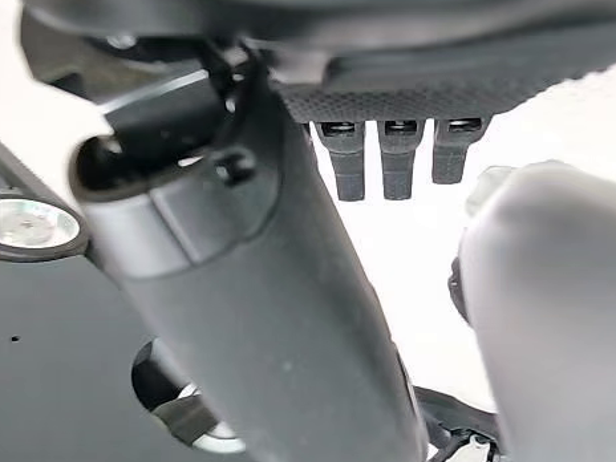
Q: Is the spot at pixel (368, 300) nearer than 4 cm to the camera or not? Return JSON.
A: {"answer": false}
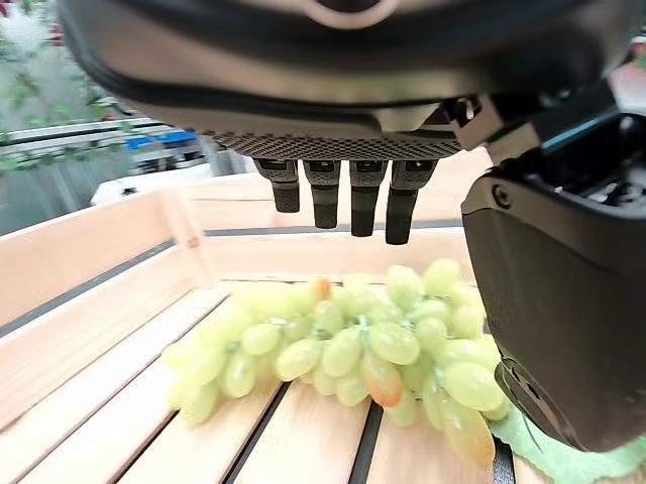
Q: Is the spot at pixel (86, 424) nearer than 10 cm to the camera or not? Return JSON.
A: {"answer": false}
